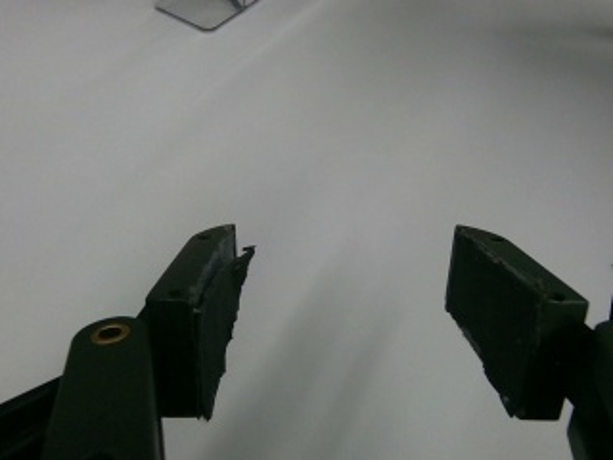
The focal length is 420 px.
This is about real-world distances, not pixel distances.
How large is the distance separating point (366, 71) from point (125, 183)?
182 mm

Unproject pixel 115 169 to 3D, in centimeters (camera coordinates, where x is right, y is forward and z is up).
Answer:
(-10.8, 23.7, 3.4)

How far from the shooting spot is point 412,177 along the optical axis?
9.83 inches

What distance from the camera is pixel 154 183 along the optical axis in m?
0.23

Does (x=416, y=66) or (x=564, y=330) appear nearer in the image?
(x=564, y=330)

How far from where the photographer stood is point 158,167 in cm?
24.0

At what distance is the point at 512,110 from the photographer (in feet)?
0.95

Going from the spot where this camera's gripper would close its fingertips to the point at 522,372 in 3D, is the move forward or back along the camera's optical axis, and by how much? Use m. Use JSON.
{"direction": "back", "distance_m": 0.039}

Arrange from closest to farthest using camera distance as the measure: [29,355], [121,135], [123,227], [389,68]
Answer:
[29,355]
[123,227]
[121,135]
[389,68]

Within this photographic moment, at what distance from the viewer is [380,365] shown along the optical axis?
0.19 meters

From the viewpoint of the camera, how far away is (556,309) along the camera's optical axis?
7.0 centimetres

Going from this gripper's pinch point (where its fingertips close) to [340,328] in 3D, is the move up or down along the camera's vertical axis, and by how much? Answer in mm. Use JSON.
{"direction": "down", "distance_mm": 39}

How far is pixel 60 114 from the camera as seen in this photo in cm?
25.6

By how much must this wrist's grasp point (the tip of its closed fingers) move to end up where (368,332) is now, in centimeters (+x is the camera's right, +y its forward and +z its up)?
(1.9, 8.3, -4.1)

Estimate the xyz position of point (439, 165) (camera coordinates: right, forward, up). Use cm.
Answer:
(8.2, 25.6, 4.0)

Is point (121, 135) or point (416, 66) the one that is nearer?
point (121, 135)

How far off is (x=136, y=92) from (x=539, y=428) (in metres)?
0.29

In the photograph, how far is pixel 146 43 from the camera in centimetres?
29.9

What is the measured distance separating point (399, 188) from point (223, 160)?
0.10m

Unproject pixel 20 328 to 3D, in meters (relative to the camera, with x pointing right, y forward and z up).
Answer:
(-0.128, 0.185, -0.044)

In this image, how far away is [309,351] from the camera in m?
0.19

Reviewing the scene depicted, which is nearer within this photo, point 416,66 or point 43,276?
point 43,276

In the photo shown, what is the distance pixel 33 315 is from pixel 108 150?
10.2 cm

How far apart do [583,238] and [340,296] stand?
5.78 inches

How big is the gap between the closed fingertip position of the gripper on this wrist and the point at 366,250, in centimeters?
10.9

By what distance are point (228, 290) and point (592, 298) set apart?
0.21m

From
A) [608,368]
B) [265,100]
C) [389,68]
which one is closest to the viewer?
[608,368]
